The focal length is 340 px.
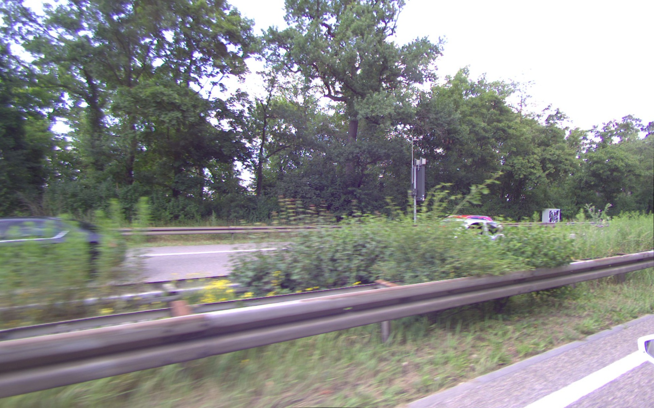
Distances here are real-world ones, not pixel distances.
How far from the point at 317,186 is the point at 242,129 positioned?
6355 millimetres

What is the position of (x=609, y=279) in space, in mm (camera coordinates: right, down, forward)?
(5575, 1405, 6682)

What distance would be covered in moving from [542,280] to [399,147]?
18.3 meters

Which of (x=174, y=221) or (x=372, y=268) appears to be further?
(x=174, y=221)

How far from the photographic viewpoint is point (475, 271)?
3.72 meters

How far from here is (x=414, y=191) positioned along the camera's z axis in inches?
958

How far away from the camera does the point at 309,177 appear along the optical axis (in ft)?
75.7

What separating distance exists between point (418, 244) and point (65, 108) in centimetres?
3325

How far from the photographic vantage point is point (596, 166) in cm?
3602

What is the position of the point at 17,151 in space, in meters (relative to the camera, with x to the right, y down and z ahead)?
(-15.52, -2.63, 16.67)

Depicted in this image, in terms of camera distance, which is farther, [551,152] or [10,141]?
[551,152]

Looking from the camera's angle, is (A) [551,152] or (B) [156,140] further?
(A) [551,152]

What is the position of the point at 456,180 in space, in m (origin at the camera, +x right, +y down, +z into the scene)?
(11.19, -2.25, 29.56)

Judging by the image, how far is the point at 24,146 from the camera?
16.4 meters

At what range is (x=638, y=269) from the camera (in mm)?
7284

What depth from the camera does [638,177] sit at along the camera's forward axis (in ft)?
161

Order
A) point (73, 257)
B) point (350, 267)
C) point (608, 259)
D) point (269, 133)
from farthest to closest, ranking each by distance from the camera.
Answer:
point (269, 133) > point (608, 259) > point (350, 267) > point (73, 257)

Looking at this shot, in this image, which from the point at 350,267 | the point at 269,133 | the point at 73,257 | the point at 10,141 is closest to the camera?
the point at 73,257

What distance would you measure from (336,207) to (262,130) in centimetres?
698

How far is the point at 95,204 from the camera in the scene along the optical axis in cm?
1664

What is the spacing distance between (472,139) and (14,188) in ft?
100

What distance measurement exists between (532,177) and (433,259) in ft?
95.9

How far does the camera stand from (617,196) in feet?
138
